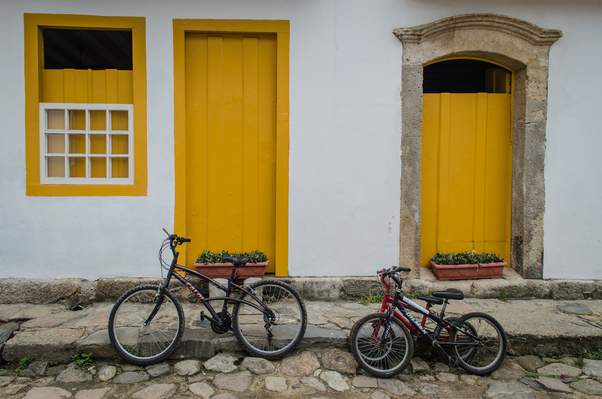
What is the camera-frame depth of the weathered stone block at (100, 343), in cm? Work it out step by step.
Opposite edges: (77, 346), (113, 347)
Real size across the view ~ 33.2 cm
Size in the image = sqrt((113 - 77)**2 + (347 - 346)**2) = 36 px
Focal length ~ 360 px
Distance = focal length * real size / size in the image = 360 * 33.2 / 36 = 332.0 cm
